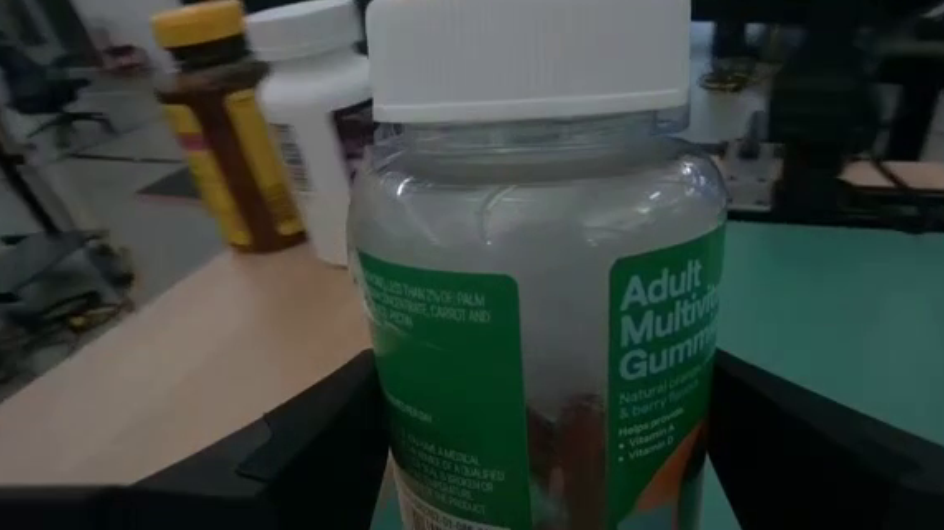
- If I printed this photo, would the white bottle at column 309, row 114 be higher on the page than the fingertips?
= yes
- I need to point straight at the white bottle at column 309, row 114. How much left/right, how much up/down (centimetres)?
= left: 10.0; up: 4.4
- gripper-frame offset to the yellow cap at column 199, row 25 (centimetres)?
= left: 16.2; up: 8.6; forward: 20.0
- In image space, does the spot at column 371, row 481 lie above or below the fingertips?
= below
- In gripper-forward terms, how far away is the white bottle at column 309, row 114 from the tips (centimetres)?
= 17.0
